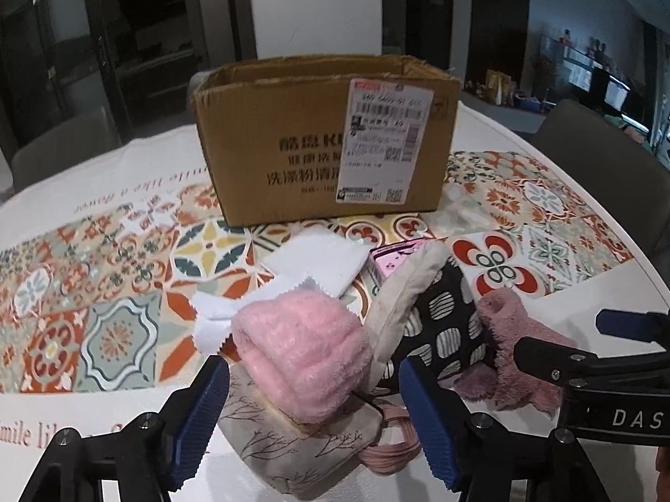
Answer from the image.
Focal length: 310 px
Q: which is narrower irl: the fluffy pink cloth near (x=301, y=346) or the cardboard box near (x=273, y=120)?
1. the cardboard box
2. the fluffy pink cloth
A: 2
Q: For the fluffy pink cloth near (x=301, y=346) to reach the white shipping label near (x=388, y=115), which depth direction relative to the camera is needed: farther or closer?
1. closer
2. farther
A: 2
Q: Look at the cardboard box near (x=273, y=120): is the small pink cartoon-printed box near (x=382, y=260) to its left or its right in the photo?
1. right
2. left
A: 1
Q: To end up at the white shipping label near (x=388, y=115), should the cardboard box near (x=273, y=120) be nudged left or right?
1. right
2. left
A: 1
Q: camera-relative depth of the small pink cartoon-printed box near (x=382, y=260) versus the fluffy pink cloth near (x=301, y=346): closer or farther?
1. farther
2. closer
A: 1
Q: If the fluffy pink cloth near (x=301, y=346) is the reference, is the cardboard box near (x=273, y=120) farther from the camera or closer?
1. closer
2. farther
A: 2
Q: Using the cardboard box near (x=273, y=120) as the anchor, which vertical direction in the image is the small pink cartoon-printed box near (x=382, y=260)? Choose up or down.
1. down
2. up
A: 1
